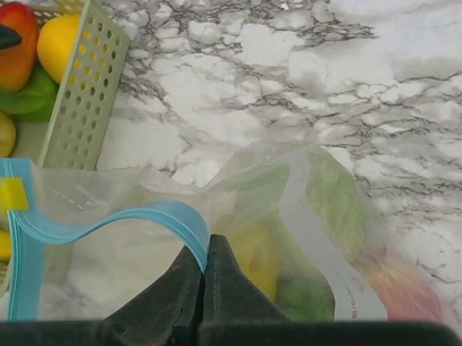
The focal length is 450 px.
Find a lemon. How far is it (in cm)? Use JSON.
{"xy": [57, 38], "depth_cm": 42.8}
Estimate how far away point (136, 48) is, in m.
0.47
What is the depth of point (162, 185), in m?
0.43
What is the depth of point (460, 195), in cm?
34.0
